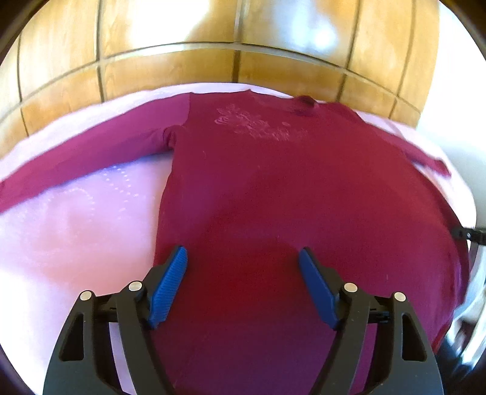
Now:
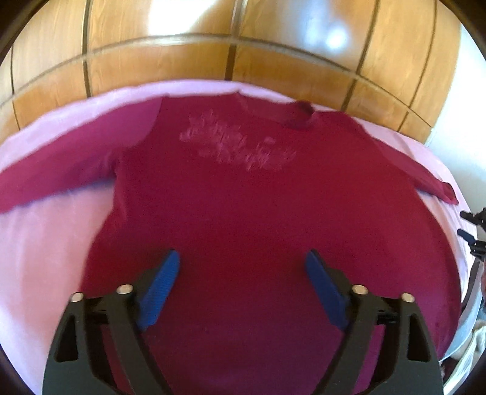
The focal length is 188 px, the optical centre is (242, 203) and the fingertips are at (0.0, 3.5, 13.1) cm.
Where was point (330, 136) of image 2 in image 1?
[329, 121]
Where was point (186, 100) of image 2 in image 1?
[210, 95]
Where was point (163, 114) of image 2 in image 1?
[194, 105]
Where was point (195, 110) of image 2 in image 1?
[219, 103]
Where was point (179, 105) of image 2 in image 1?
[205, 99]
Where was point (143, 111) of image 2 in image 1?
[176, 104]
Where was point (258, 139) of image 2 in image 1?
[276, 123]
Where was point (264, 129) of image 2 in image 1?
[279, 116]
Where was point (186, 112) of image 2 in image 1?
[213, 104]
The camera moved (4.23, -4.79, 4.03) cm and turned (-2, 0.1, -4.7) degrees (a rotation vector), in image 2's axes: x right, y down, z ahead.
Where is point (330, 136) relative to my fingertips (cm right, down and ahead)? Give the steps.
In image 1: (329, 121)
Lens distortion: too large to triangulate
Depth by eye ≈ 25.8 cm
Right of the camera ≈ 13.6 cm
Down from the camera ≈ -10.3 cm
Offset = (right, down, depth) - fingertips = (13.6, -10.3, 25.8) - (0.0, 3.5, 13.1) = (13.6, -13.8, 12.7) cm
Between the fingers? no
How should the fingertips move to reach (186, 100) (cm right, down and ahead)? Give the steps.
In image 1: (210, 95)
Lens distortion: too large to triangulate
Depth by eye ≈ 24.1 cm
Right of the camera ≈ -8.4 cm
Down from the camera ≈ -15.3 cm
Offset = (right, down, depth) - fingertips = (-8.4, -15.3, 24.1) - (0.0, 3.5, 13.1) = (-8.4, -18.8, 11.0) cm
Between the fingers? no
